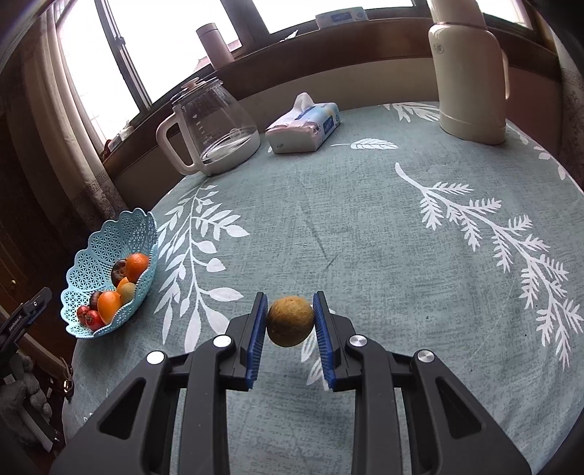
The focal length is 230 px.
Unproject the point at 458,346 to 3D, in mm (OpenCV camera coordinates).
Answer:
(104, 65, 98)

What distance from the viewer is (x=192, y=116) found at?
0.36 m

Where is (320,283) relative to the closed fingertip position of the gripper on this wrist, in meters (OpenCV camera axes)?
(0.022, -0.003, 0.043)

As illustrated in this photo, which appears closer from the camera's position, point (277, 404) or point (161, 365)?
point (161, 365)

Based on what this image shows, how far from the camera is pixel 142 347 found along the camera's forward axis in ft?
0.59

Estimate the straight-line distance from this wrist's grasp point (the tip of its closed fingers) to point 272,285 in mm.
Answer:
62

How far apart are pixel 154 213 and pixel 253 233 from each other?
11.38 inches

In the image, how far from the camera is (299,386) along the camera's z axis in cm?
12.3

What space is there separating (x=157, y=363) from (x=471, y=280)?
7.40 inches

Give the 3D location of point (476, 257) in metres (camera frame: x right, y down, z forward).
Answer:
(0.143, 0.012, 0.129)

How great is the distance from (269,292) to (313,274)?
0.04 metres

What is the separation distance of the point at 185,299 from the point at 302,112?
349mm

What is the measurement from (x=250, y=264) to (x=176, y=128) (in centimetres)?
65.1

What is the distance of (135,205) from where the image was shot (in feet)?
2.99

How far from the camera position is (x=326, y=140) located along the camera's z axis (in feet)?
1.17

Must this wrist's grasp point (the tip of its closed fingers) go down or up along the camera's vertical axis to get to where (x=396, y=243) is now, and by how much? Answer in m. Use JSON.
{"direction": "up", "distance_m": 0.035}

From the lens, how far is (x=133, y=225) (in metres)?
0.30

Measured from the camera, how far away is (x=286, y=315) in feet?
0.35

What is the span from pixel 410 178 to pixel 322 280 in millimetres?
150

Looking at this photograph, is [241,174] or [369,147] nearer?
[369,147]

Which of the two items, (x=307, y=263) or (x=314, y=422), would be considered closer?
(x=314, y=422)

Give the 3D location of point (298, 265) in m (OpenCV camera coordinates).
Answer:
(0.007, 0.021, 0.195)

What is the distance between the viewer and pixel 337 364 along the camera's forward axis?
0.07 metres

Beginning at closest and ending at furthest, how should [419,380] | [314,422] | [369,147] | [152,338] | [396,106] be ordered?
[419,380] < [314,422] < [152,338] < [369,147] < [396,106]

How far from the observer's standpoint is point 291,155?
13.95 inches

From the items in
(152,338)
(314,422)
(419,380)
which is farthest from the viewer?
(152,338)

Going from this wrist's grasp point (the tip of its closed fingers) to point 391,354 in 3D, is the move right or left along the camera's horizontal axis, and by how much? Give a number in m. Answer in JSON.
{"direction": "right", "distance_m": 0.038}
